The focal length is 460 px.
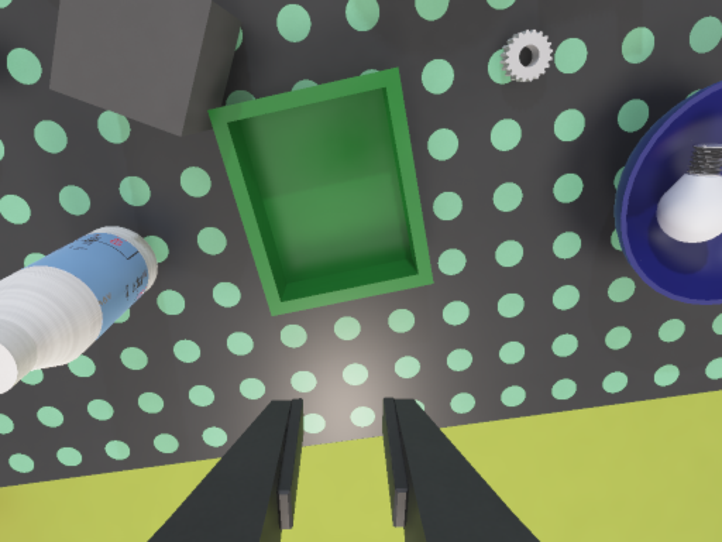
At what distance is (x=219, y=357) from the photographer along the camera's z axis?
328mm

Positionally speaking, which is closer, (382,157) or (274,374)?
(382,157)

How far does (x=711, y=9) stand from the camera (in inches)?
10.09

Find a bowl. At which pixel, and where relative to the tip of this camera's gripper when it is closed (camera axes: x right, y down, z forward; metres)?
[655, 178], offset (0.188, -0.090, 0.184)

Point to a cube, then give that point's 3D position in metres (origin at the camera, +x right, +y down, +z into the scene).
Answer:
(145,58), at (-0.096, -0.095, 0.203)

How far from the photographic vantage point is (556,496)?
1466 mm

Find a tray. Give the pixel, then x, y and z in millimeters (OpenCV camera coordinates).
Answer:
(327, 191), at (-21, -50, 284)

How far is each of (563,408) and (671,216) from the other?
0.539 feet

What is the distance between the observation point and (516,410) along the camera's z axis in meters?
0.352

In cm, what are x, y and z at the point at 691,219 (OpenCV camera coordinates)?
(18.9, -2.9, 26.0)

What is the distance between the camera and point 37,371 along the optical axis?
1.077 ft

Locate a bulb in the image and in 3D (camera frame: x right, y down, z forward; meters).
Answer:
(695, 198), at (0.190, -0.041, 0.259)

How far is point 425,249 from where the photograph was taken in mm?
268

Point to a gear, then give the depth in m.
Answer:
(537, 54), 0.255 m

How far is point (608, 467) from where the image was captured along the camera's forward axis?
142.9 cm

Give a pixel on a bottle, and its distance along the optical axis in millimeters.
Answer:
[69,299], 215 millimeters

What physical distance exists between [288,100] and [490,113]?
0.396ft

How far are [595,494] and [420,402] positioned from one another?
146.5 centimetres

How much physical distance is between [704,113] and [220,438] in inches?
15.39

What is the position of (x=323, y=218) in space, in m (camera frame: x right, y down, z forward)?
(-0.024, -0.034, 0.290)

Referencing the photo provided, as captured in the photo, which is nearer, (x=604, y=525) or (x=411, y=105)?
(x=411, y=105)

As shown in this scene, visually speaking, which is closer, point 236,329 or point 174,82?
point 174,82

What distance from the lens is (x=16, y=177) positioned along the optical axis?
10.98 inches
